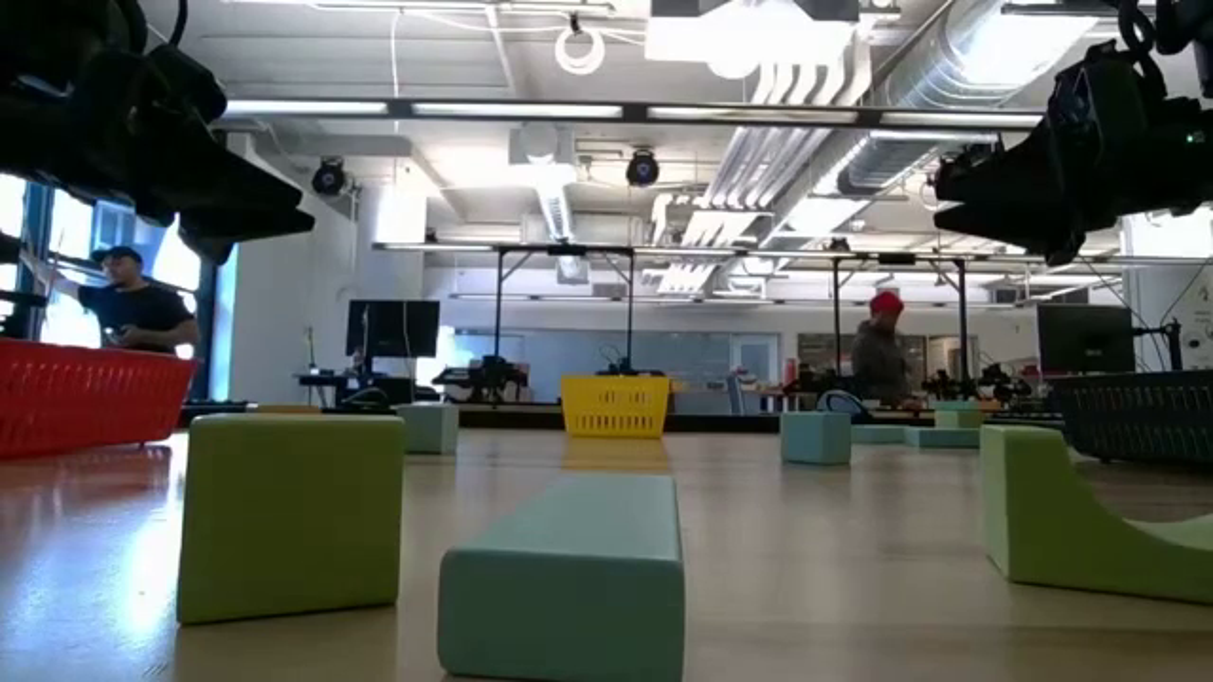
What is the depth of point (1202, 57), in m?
0.39
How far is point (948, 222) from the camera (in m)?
0.47
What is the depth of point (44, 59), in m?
0.39
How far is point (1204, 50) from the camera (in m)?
0.39
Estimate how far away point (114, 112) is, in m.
0.33
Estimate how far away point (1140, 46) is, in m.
0.38
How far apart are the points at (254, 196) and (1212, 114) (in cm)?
59.6
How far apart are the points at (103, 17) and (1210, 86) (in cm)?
72.5
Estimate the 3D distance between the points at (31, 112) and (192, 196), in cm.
10.9
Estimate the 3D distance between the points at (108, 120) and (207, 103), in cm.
12.8
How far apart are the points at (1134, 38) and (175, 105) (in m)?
0.62
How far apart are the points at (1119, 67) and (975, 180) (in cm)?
9.5
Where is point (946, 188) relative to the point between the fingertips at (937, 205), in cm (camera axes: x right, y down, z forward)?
-0.6, -0.7, -2.4
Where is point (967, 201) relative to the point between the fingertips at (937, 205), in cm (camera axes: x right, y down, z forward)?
0.5, 0.4, -3.0
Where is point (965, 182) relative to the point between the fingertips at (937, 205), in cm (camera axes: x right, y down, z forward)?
0.2, -0.9, -3.2
